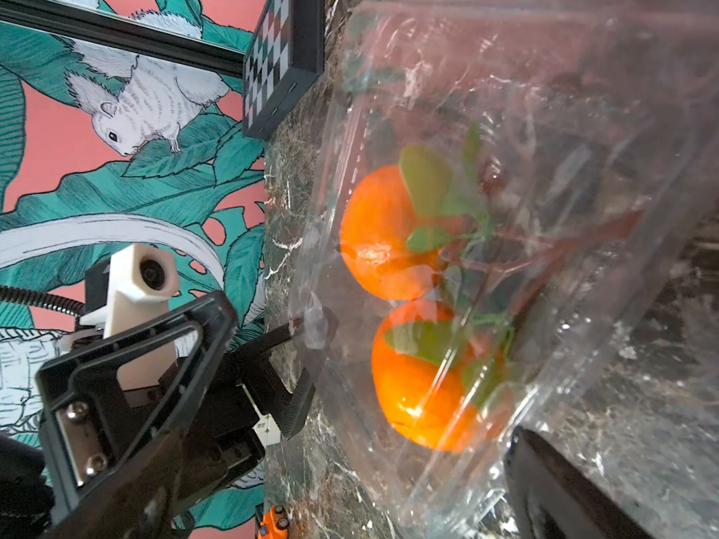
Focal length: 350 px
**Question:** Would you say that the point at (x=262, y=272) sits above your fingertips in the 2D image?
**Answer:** Yes.

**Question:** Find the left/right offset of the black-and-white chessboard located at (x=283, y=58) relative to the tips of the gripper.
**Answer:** The TCP must translate sideways to align with the black-and-white chessboard located at (x=283, y=58), by 2.7 inches left.

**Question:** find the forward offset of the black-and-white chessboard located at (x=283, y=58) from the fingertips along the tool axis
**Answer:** The approach depth from the fingertips to the black-and-white chessboard located at (x=283, y=58) is about 14.4 inches.

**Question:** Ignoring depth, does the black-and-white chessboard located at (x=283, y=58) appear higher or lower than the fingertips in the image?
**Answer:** The black-and-white chessboard located at (x=283, y=58) is higher in the image.

